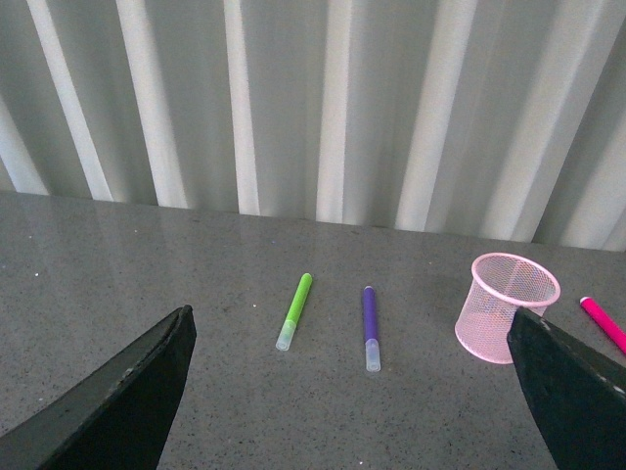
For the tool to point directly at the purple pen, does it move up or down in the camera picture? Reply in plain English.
Head down to aim at the purple pen.

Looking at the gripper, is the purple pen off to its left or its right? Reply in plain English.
From what I can see, right.

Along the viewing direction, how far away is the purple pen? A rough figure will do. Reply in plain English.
0.44 m from the camera.

